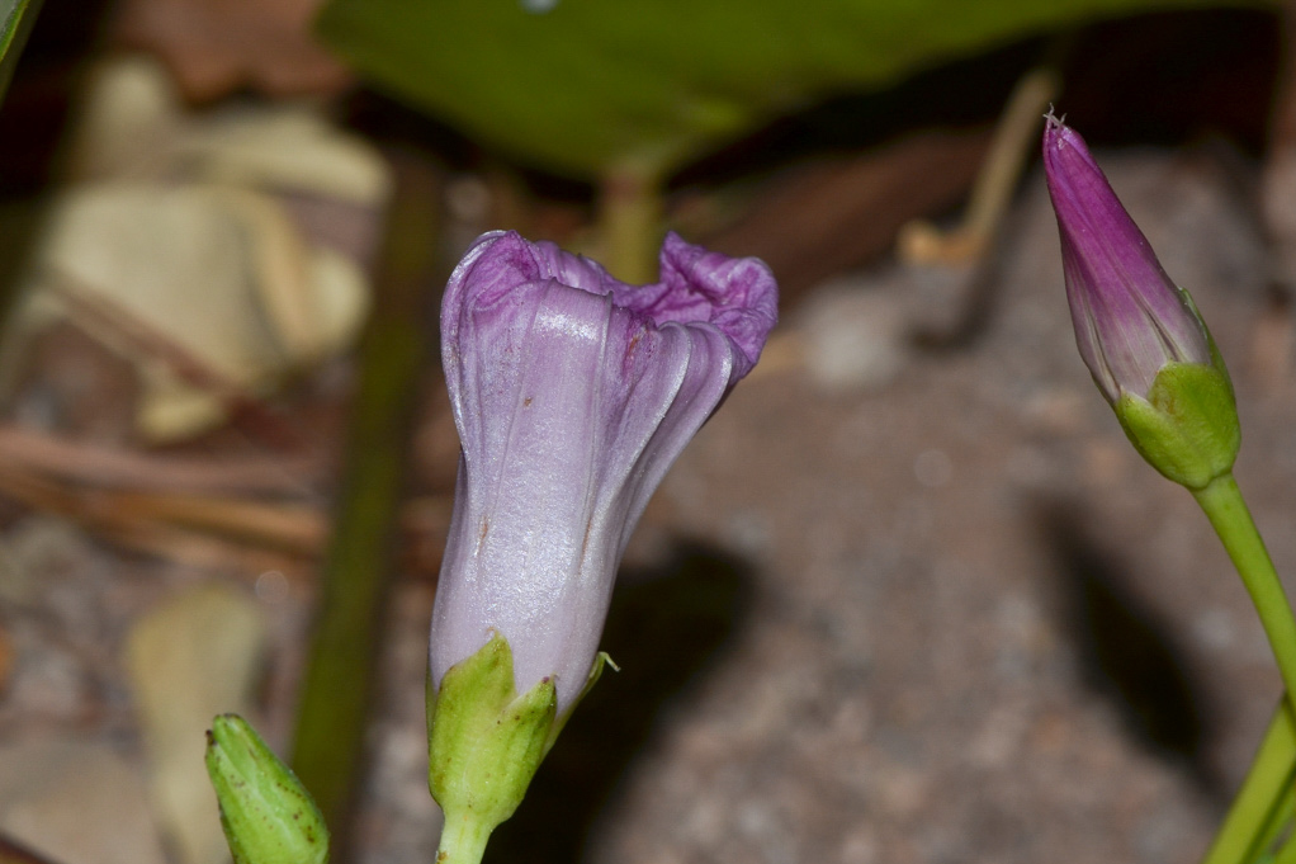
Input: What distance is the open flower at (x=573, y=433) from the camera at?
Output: 10.5 cm
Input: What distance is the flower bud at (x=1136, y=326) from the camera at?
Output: 10.4 cm
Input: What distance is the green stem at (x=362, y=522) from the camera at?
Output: 15.1 cm
